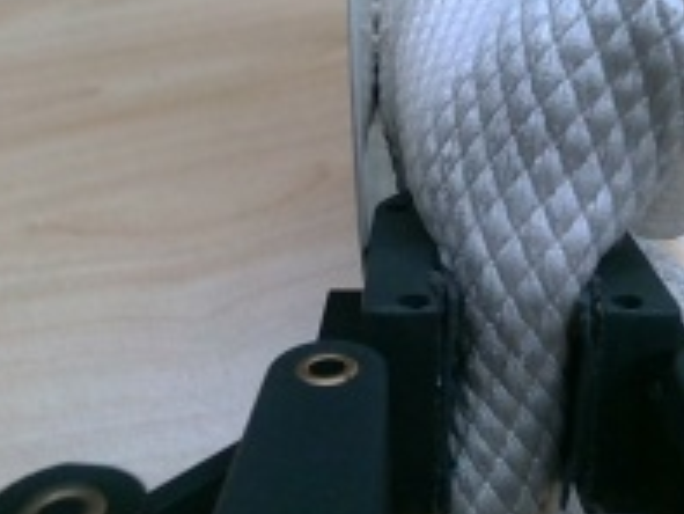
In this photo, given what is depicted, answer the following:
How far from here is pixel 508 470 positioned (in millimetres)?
85

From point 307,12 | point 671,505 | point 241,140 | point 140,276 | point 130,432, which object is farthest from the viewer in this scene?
point 307,12

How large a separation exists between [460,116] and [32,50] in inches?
10.16

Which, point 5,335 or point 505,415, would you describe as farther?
point 5,335

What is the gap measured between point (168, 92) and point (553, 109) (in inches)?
8.89

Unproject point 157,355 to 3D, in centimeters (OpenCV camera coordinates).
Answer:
(-5.3, 2.8, 22.8)

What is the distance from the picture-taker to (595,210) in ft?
0.266

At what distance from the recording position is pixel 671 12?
0.074 metres

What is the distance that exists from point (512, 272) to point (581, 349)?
0.011m

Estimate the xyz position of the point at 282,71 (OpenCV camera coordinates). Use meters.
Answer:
(-0.022, -0.071, 0.286)

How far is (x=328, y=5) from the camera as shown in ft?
0.999

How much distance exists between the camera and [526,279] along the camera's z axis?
0.083 metres

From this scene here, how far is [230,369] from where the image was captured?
0.735 ft

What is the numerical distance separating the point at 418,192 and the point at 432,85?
1.3 centimetres

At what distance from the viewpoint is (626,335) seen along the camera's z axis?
0.076m

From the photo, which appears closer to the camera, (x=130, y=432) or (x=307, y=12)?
(x=130, y=432)

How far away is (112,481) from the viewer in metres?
0.065

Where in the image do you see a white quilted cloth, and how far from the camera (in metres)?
(546, 53), 0.079 metres
